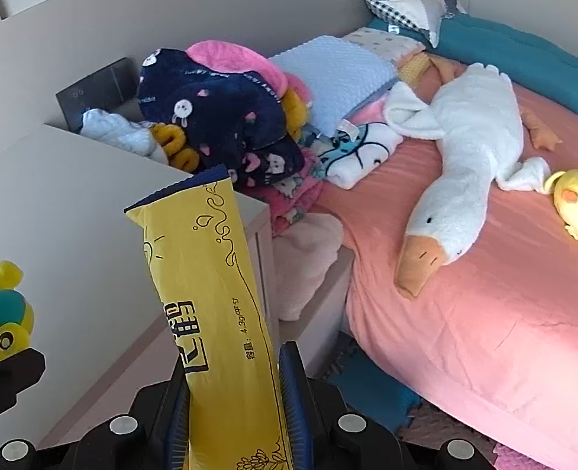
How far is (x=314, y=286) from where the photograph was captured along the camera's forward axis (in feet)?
2.087

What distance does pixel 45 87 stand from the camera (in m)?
0.504

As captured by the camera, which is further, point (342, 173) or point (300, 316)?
point (342, 173)

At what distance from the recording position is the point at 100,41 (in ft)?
1.836

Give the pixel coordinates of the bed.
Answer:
(535, 341)

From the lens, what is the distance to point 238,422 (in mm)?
97

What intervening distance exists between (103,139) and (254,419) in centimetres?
59.8

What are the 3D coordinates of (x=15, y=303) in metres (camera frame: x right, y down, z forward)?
(-0.127, 0.030, 0.133)

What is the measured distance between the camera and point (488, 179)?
69.6 centimetres

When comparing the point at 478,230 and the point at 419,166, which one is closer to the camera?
the point at 478,230

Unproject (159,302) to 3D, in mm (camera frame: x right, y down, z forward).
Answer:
(-99, 52, 263)

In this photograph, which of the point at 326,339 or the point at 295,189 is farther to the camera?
the point at 326,339

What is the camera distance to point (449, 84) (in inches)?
34.85

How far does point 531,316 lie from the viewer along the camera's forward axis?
0.572 metres

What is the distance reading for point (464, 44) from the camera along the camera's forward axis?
133.4cm

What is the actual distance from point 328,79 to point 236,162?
0.412 meters

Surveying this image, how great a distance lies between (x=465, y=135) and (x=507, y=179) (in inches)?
6.18

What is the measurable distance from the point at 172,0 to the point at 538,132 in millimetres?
1087
